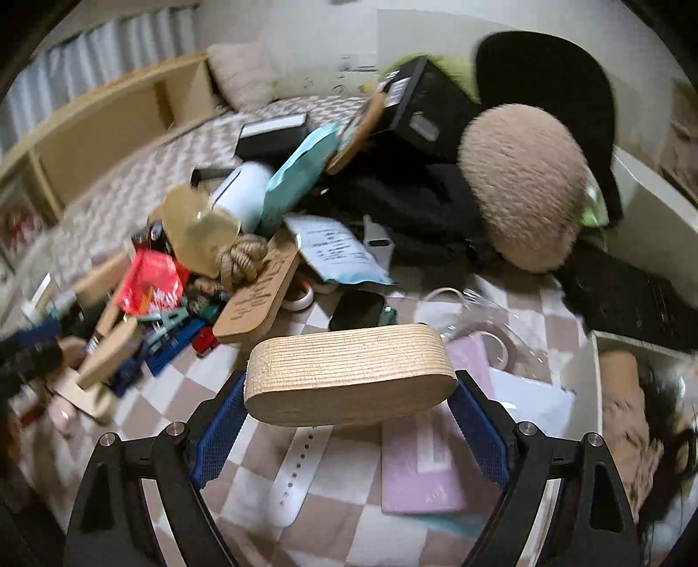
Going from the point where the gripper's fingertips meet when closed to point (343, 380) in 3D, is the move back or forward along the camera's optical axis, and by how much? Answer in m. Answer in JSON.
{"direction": "back", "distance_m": 0.042}

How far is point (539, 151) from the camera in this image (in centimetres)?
14.3

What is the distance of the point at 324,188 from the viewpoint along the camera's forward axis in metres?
0.256

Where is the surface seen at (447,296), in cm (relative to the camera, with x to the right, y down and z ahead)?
(7.7, -0.3, 20.8)

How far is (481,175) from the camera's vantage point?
0.177 metres

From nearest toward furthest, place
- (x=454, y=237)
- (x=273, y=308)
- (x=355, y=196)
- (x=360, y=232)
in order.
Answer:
1. (x=273, y=308)
2. (x=454, y=237)
3. (x=355, y=196)
4. (x=360, y=232)

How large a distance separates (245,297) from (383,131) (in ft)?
0.550

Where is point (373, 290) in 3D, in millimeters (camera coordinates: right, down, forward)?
(18, -8, 215)

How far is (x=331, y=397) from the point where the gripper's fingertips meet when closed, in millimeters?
38

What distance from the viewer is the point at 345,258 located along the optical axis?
20.5cm

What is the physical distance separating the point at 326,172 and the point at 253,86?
89.2cm

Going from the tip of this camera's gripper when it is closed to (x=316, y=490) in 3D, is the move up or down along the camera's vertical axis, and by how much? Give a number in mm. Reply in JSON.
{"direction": "down", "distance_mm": 70}

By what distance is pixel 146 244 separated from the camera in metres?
0.203

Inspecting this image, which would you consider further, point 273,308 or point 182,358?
point 182,358

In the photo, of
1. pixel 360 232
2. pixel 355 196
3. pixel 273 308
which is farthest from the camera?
pixel 360 232

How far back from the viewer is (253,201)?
0.248 meters

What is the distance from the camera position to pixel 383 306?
7.76 inches

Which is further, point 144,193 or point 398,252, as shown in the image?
point 144,193

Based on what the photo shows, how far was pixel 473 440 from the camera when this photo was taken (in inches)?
3.21

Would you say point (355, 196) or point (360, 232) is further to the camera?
point (360, 232)

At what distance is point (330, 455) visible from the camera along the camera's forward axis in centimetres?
13.7

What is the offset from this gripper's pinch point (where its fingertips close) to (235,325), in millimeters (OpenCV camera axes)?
(-71, -22, 22)

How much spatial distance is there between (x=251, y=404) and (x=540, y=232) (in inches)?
8.52

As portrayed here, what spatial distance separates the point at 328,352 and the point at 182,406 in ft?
0.476

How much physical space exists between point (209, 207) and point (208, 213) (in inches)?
0.46

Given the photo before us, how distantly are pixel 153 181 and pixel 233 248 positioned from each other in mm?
496

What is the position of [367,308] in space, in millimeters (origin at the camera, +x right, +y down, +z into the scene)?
(11, 6, 199)
